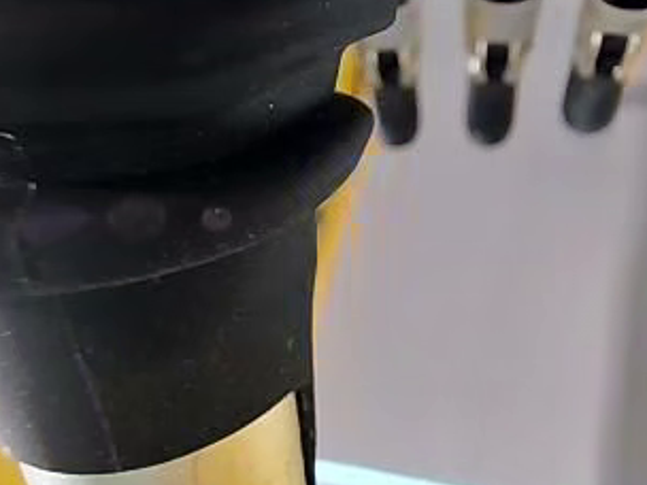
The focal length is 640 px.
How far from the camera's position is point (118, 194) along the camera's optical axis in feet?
0.21

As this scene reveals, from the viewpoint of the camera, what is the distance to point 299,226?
0.264ft

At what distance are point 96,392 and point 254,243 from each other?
2.9cm

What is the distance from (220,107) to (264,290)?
1.11 inches

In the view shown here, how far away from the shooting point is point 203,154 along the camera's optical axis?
0.220 ft

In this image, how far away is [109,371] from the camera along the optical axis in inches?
3.23

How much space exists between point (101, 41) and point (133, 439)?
54 mm

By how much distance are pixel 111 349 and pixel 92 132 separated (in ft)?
0.10

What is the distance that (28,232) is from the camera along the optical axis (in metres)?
0.06

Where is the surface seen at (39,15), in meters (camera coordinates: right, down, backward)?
(-0.023, -0.018, -0.054)

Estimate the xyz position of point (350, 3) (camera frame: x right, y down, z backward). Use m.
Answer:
(0.003, -0.026, -0.068)

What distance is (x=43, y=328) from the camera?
0.08 metres

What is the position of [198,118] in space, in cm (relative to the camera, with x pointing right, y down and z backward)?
(-1.2, -1.2, -6.4)

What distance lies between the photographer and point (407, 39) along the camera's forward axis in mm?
149

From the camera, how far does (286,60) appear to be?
6.5 centimetres

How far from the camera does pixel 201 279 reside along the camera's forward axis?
78 mm
